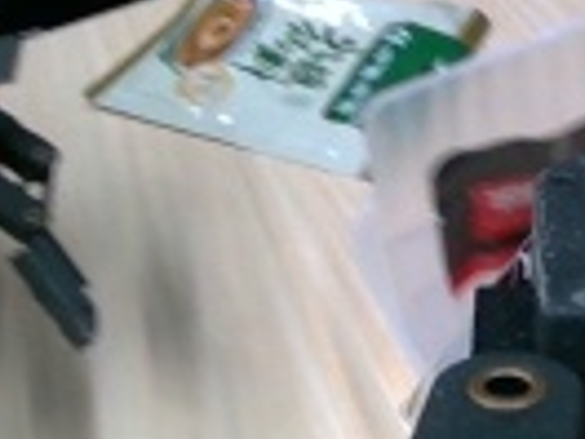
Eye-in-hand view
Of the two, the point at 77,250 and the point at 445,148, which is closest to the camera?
The point at 445,148.

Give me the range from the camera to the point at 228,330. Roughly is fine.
Approx. 16 inches.

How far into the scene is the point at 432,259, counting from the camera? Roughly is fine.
Approx. 13 inches.

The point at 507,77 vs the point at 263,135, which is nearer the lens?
The point at 507,77.

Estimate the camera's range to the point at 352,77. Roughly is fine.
Approx. 19 inches.

